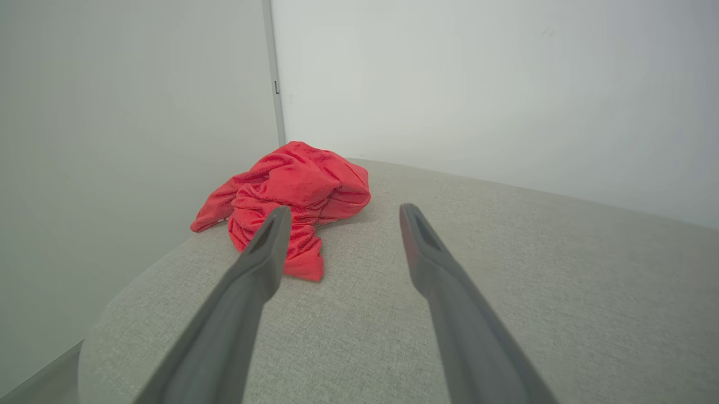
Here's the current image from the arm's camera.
distance the point at (310,387) and the point at (632,102)
(a) 1.362m
(b) 0.714m
=> b
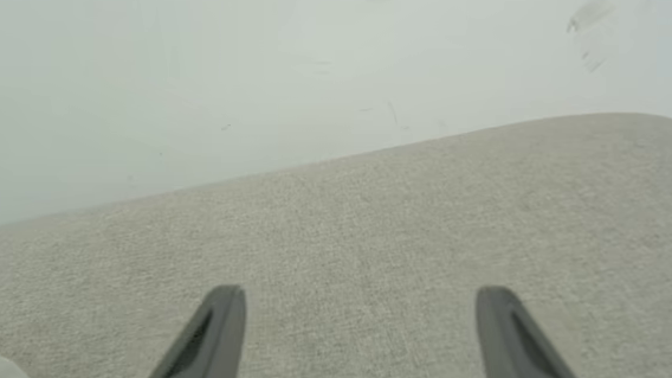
distance the point at (116,373) and the point at (79,161)
(a) 0.394m
(b) 1.550m
(c) 0.199m
(d) 0.782m
=> a
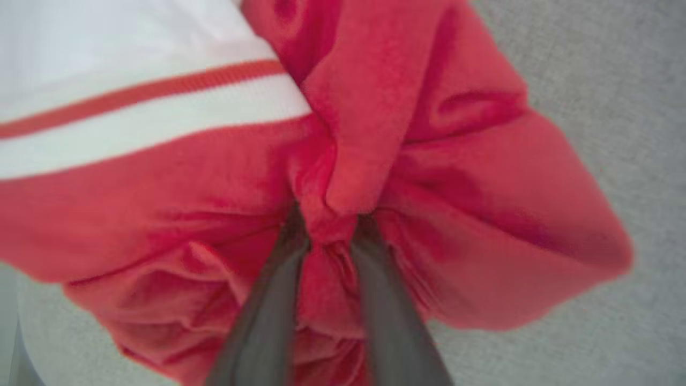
distance the point at (591,333) and the point at (632,297)
(a) 0.022m
(b) 0.010m
=> a
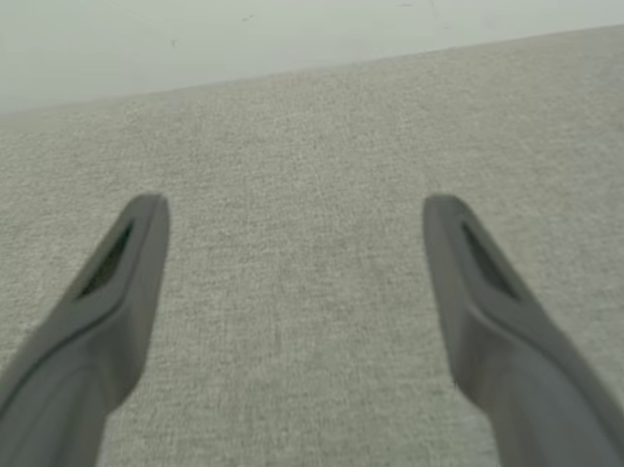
distance the point at (435,115) and the point at (68,431)
(a) 0.184m
(b) 0.277m
=> b
